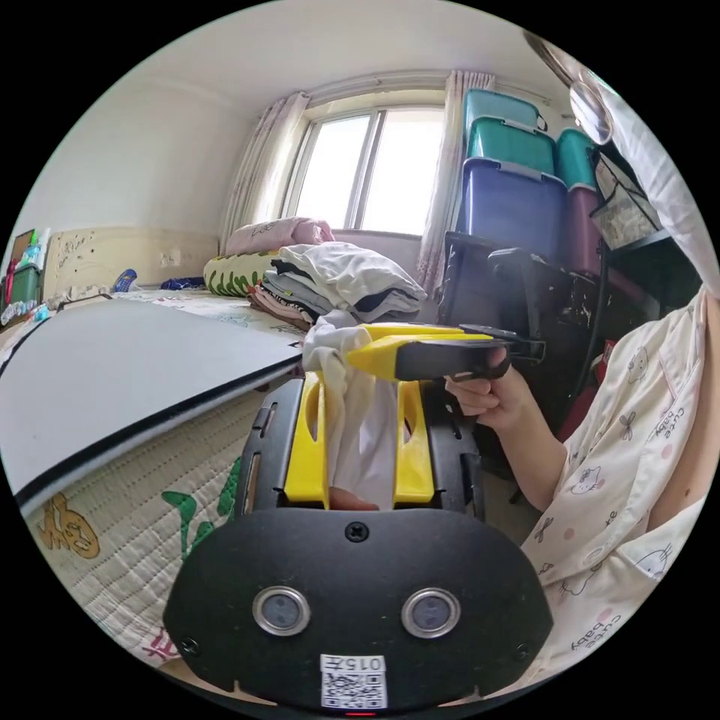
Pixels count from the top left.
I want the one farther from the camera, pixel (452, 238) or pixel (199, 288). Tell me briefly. Pixel (199, 288) is deeper.
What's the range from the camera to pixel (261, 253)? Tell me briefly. About 6.5 feet.
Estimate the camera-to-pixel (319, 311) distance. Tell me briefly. Its depth is about 3.1 feet.
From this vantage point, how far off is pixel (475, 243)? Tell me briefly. Around 3.2 feet.
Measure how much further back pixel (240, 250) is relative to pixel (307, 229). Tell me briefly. 1.1 feet behind.
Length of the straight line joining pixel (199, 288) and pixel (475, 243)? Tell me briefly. Around 13.2 feet.
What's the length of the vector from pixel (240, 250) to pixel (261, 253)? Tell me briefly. I get 2.0 feet.
